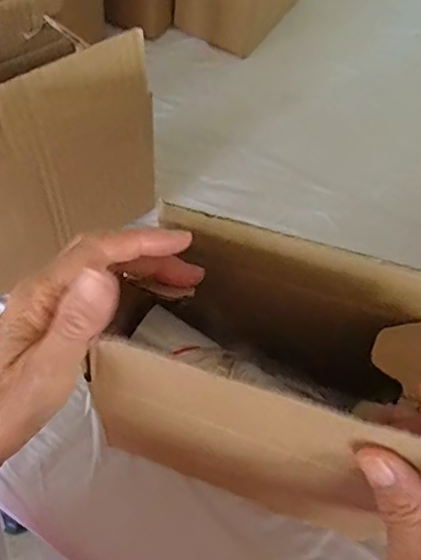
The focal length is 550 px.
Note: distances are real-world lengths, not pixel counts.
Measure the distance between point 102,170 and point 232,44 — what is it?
0.301m

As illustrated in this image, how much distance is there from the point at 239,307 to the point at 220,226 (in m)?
0.084

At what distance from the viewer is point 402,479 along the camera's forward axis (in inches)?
8.76

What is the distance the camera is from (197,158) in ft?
1.646

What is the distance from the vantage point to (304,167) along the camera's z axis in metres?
0.523

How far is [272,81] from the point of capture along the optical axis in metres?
0.581

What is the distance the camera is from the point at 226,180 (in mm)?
491

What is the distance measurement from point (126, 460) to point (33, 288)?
170 mm

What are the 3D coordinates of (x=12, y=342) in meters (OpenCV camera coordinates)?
(-0.084, 0.027, 0.227)

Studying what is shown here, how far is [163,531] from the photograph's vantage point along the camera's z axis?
1.147 ft

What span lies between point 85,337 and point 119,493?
17.3 cm

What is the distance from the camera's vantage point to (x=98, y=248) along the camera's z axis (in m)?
0.237

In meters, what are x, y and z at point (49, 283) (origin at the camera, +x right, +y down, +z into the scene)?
(-0.070, 0.002, 0.234)

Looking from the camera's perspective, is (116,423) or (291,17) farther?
(291,17)

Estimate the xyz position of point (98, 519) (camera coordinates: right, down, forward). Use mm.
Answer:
(-72, 154, 348)

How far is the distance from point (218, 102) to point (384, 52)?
0.691 feet

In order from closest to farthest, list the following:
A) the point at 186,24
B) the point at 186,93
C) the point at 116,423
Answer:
the point at 116,423
the point at 186,93
the point at 186,24

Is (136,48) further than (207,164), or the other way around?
(207,164)

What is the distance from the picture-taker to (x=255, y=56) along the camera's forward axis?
60.8cm

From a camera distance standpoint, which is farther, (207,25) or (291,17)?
(291,17)

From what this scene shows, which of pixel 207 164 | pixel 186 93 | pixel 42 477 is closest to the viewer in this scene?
pixel 42 477

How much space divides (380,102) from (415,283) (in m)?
0.371

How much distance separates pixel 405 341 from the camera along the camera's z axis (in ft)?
0.957
